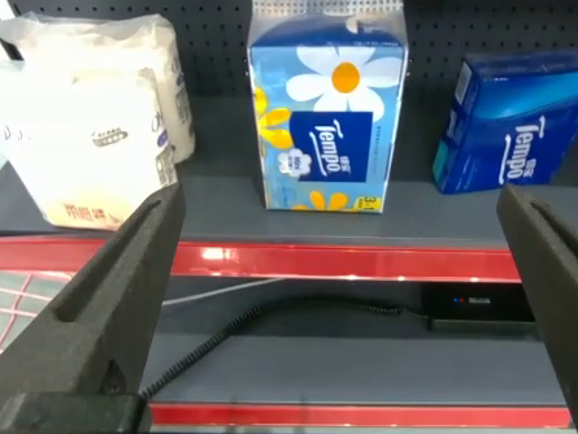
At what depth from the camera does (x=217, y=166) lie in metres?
0.552

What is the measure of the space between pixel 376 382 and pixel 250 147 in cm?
46.0

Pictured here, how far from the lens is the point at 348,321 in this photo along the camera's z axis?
81.4 centimetres

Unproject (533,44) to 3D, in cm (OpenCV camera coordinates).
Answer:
(33.8, -23.8, 57.8)

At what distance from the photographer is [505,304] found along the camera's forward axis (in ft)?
2.617

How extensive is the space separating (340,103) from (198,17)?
30.5 cm

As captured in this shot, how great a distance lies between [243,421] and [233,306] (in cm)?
20.9

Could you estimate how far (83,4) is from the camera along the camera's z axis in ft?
1.897

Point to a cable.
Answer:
(247, 319)

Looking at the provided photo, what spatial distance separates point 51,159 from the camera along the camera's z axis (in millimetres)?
422

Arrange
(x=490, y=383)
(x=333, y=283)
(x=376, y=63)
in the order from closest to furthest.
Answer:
(x=376, y=63) < (x=490, y=383) < (x=333, y=283)

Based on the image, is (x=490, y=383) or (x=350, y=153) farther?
(x=490, y=383)

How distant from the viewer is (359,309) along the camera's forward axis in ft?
2.706

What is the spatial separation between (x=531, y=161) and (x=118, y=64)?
0.464 m

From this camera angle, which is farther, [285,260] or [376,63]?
[285,260]

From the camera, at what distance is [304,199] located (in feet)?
1.552

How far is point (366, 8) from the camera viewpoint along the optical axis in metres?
0.368

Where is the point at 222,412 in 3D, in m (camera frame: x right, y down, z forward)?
(-0.110, 0.329, 0.730)
